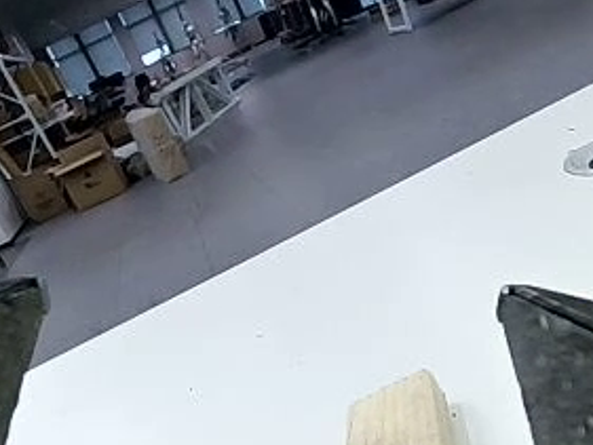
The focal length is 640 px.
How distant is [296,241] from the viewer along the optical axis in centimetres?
49.2

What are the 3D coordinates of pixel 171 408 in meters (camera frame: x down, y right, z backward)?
(0.100, -0.067, -0.337)

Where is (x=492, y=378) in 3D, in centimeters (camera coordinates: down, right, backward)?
(6.3, 7.9, -25.5)

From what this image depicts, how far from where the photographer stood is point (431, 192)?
467 mm

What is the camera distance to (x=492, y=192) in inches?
16.73

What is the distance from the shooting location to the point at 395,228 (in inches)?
17.23

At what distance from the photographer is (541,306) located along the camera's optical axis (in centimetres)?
8.4

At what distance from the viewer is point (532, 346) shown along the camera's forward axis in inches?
3.39

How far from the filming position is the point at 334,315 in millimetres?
361

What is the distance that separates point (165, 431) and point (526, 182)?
271 mm

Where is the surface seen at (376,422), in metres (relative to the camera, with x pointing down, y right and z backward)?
(0.073, 0.029, -0.227)

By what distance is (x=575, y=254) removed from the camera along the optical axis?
0.316m

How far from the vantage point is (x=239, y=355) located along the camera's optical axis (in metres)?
0.360
